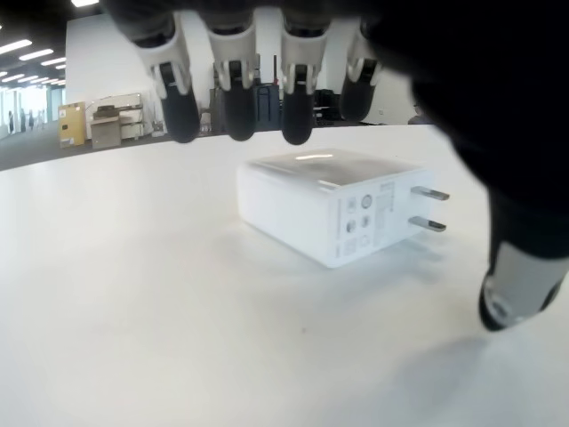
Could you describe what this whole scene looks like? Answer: A white plug-in charger with two metal prongs lies on a white tabletop, with dark-tipped robotic fingers around it. Behind the table is a large indoor space with strip lights on the ceiling and some cardboard boxes off to the left.
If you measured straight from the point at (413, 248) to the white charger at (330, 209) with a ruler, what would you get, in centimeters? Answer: 4.4 cm or so.
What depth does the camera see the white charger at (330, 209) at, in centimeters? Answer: That's 12.1 cm.
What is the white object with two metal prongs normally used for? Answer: Charging electronic devices
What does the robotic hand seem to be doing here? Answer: Reaching to grasp the item on the table
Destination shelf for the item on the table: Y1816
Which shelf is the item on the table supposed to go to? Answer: It should go to shelf Y1816.
